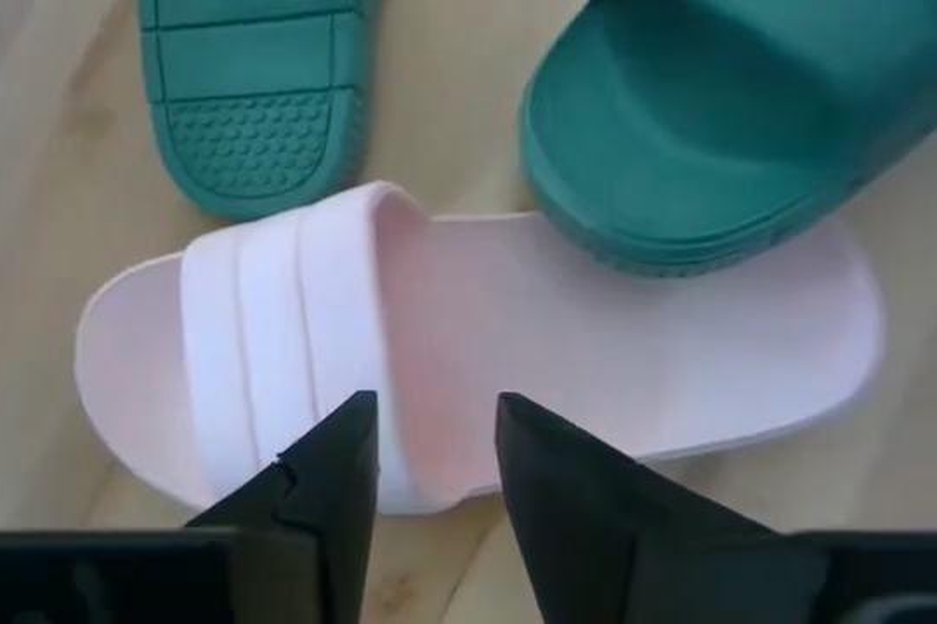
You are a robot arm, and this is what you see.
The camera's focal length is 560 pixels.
Suppose the pale pink slide seen at <469, 349> gets carried past the dark green slide seen at <729, 122> to its far side. Would it go right or left across the image? right
Suppose the picture is spun 180°: on which side of the pale pink slide seen at <469, 349> does the dark green slide seen at <729, 122> land, right or left? left
